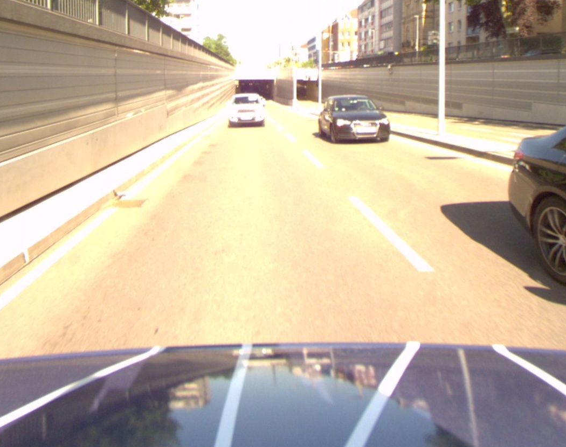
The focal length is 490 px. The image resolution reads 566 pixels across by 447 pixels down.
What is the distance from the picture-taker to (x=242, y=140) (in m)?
17.4

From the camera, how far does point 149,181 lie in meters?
9.50

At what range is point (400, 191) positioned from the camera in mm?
8240

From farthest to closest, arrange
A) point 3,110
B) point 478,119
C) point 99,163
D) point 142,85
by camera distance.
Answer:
point 478,119, point 142,85, point 99,163, point 3,110

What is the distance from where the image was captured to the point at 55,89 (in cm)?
665

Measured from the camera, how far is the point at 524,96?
2534 cm

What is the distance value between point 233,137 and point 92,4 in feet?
34.0

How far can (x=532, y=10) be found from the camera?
43.8 metres

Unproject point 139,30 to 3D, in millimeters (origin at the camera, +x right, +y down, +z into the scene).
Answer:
(-3979, -5193, 12398)

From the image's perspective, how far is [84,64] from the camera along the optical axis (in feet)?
25.5

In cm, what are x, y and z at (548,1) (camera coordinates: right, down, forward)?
(2468, -2051, 4395)

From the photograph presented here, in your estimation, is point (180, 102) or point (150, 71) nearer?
point (150, 71)

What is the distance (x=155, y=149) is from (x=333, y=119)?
18.2 feet

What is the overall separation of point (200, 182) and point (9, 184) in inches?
167

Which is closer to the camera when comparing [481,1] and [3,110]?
[3,110]

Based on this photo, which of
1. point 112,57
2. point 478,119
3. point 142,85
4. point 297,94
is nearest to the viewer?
point 112,57

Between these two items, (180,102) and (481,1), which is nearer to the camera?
(180,102)

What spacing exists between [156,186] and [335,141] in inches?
331

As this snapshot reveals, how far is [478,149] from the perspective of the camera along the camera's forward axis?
11.8 meters

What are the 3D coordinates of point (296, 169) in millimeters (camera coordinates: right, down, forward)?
(253, -1178, 10530)

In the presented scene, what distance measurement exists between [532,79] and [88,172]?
77.0ft

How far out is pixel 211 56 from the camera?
35.1m

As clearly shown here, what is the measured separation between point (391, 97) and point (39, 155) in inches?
1790
